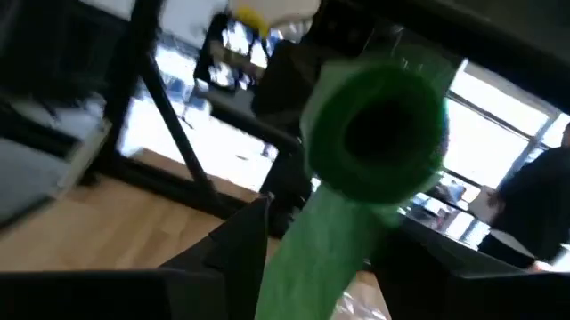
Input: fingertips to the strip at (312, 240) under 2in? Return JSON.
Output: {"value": true}
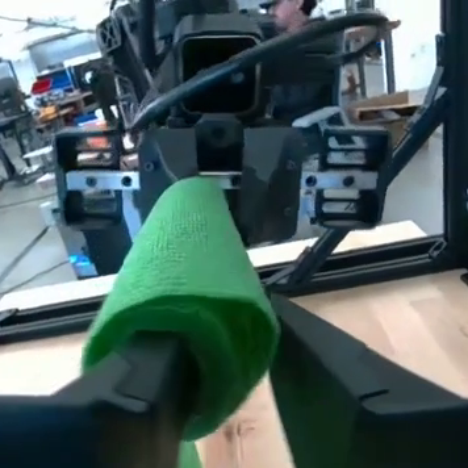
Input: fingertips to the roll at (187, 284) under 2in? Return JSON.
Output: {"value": true}
